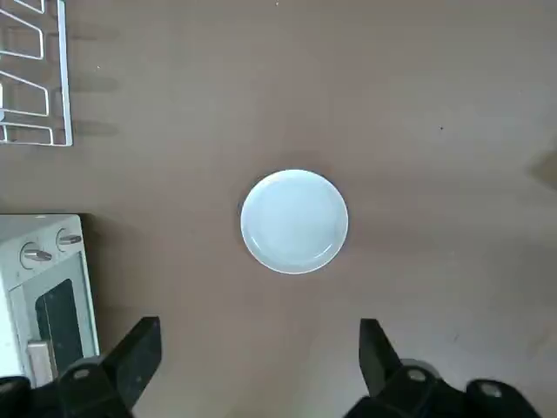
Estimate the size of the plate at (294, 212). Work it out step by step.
True span ≈ 18.5 cm
Edges: (240, 222), (347, 222)
Apparent span = 347 - 240 = 107 px
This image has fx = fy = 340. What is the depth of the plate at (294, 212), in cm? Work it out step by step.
Distance from the camera = focal length · true span / apparent span = 340 · 18.5 / 107 = 58.8 cm
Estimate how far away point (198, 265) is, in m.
0.619
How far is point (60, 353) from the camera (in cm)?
52.0
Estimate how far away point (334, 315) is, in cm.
63.9
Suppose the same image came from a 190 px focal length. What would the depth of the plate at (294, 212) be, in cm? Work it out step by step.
Distance from the camera = focal length · true span / apparent span = 190 · 18.5 / 107 = 32.9 cm
